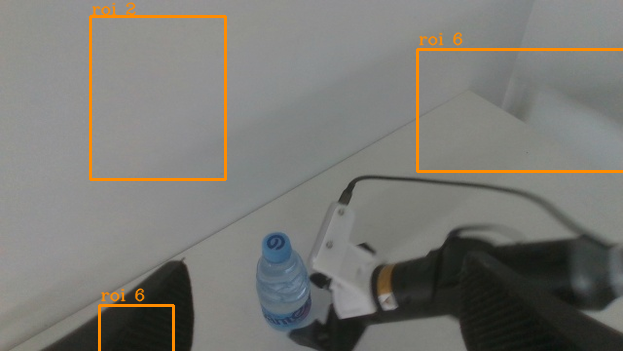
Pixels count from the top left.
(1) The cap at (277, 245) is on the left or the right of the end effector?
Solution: left
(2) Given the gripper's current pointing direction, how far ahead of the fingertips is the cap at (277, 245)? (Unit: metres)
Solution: approximately 0.33 meters
